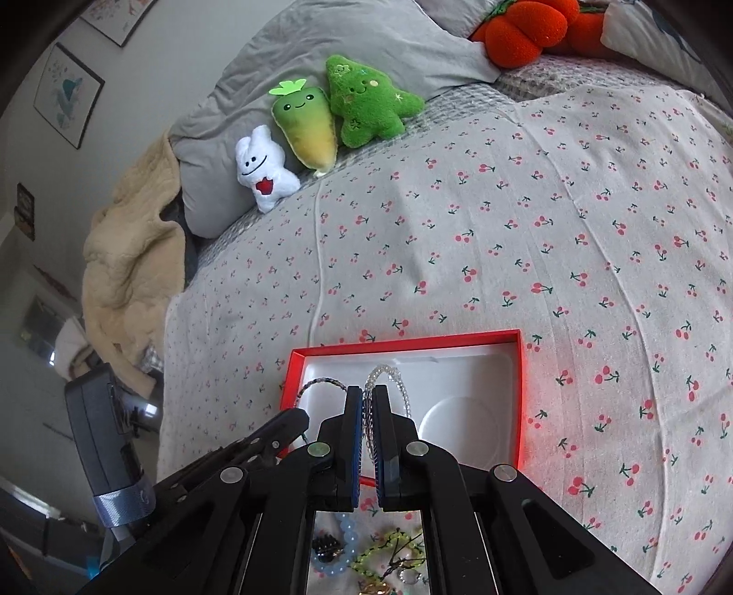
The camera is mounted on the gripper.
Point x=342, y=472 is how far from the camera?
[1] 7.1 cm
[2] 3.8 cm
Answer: [1] 7.1 cm
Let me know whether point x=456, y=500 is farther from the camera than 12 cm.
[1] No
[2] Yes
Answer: [1] No
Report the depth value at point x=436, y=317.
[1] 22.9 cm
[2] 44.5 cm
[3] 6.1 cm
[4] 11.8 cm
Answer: [1] 22.9 cm
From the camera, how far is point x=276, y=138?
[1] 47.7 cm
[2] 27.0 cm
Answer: [1] 47.7 cm
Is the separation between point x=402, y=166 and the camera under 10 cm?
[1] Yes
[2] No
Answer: [2] No
